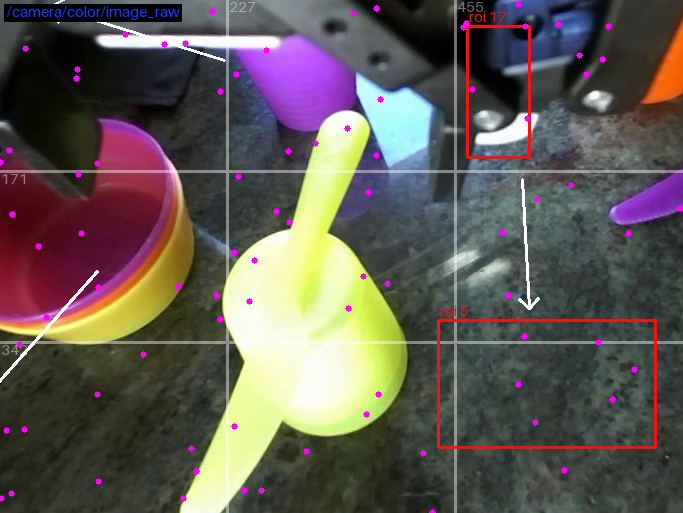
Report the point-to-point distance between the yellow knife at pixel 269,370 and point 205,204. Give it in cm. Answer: ~17.0 cm
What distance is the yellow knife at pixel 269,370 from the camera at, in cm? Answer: Approximately 23.5 cm.
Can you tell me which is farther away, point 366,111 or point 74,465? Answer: Point 366,111, I'd say.
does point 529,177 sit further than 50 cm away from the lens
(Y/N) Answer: N
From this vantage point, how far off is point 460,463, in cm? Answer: Depth: 27.6 cm.
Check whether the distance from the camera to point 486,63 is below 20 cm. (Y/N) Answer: Y
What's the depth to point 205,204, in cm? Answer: 37.8 cm, roughly.
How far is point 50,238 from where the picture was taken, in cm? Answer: 36.5 cm from the camera.
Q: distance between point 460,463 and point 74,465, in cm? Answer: approx 18.7 cm
